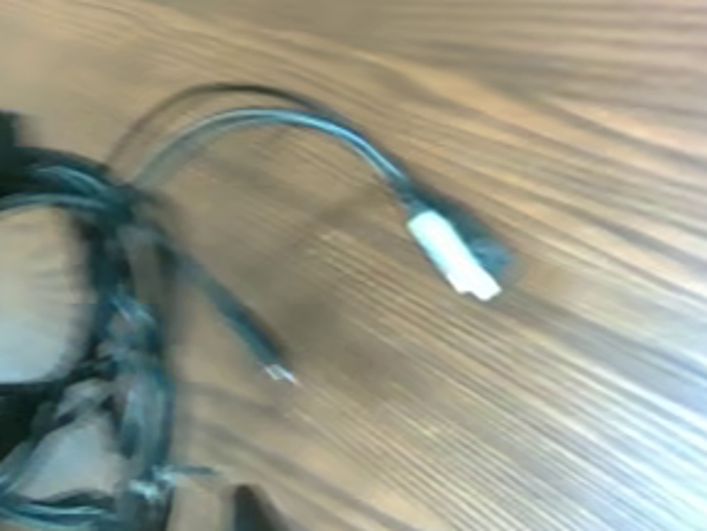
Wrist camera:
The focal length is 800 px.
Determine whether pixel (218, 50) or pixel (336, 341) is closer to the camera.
pixel (336, 341)
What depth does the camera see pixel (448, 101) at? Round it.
35cm
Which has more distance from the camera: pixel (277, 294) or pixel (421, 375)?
pixel (277, 294)
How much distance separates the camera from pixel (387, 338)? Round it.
34cm
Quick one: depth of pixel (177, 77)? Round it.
46cm
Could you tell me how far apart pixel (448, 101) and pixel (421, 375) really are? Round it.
12cm
